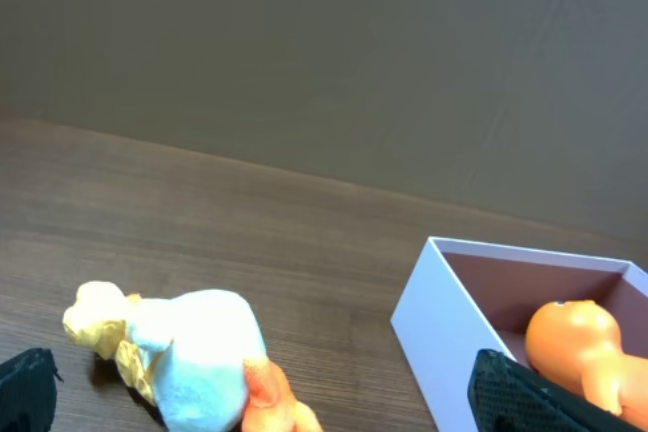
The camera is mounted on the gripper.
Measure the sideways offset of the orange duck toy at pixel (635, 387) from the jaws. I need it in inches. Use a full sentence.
Taken left-right from the claw, the orange duck toy at pixel (635, 387) is located 10 inches right.
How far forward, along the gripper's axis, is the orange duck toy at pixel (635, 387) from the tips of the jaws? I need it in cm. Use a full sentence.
Along the tool axis, the orange duck toy at pixel (635, 387) sits beyond the tool tip by 14 centimeters.
